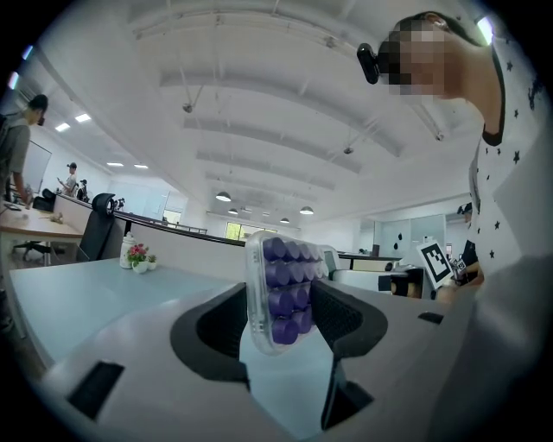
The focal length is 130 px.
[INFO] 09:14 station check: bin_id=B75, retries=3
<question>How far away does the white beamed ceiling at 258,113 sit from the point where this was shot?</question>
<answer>The camera is 2.52 m from the white beamed ceiling at 258,113.</answer>
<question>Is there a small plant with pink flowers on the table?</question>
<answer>Yes, there is.</answer>
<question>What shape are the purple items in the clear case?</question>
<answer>They look round, like short cylinders.</answer>
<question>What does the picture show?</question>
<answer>A gripper holds a clear case of purple round items above a table in a bright white room, with a person in a star-patterned top close by and others in the background.</answer>
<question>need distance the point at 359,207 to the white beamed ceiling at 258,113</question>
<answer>That's roughly 3.99 m.</answer>
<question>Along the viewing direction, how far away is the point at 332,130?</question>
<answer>Roughly 2.65 m.</answer>
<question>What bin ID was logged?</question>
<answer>B75</answer>
